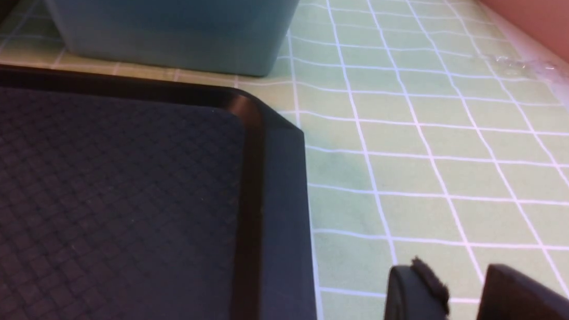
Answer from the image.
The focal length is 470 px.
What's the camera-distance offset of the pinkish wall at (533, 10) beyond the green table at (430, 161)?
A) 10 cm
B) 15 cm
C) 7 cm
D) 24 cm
B

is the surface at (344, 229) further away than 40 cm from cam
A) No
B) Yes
A

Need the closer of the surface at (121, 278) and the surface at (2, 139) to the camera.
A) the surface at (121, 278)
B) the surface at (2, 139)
A

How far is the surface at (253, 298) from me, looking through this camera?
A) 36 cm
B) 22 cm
B

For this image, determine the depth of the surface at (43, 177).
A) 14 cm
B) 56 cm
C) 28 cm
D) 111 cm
C

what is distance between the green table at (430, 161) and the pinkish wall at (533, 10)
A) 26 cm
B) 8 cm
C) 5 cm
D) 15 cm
A

